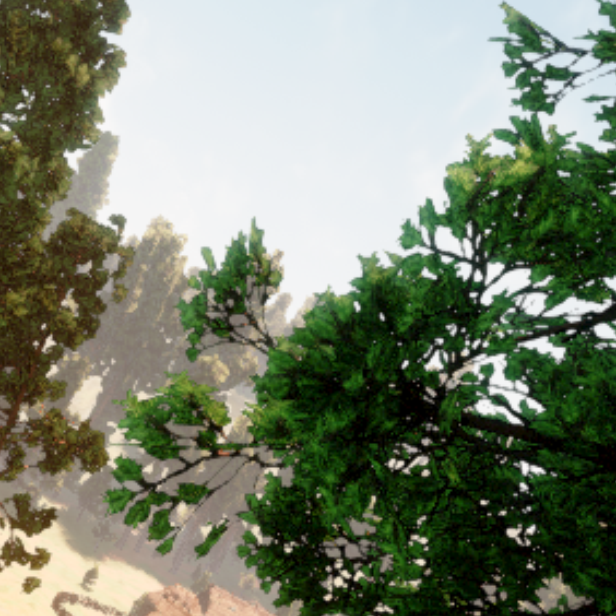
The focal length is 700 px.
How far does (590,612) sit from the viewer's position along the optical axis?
231 inches

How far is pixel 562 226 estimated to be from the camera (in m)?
3.49

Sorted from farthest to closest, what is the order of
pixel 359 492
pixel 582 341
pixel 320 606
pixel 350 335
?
pixel 582 341, pixel 320 606, pixel 350 335, pixel 359 492

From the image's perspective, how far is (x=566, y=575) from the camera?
561 centimetres

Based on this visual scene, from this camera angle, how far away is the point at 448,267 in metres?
3.86

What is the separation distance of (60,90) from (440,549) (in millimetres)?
33976

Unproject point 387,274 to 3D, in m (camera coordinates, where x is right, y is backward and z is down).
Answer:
(0.39, -4.09, -0.18)

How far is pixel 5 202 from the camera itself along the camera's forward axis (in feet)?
106

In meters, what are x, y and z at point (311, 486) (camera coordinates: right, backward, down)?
(-0.01, -4.05, 1.02)

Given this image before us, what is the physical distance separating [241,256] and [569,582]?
10.6 feet

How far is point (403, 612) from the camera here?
5.70 metres

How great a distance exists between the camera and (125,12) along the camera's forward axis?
34946 millimetres

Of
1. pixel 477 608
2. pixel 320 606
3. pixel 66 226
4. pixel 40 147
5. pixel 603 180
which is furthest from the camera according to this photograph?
pixel 66 226

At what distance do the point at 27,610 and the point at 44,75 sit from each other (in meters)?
54.0

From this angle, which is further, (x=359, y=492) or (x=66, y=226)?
(x=66, y=226)

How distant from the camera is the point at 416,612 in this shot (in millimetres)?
5563

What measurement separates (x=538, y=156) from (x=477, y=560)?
3343 millimetres

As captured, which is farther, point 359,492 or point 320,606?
point 320,606

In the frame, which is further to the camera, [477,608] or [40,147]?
[40,147]

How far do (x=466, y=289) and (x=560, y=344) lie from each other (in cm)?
417

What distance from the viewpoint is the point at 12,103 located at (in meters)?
32.1

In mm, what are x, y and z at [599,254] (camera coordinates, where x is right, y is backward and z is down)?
(1258, -3570, -232)

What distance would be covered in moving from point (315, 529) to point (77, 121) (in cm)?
3430
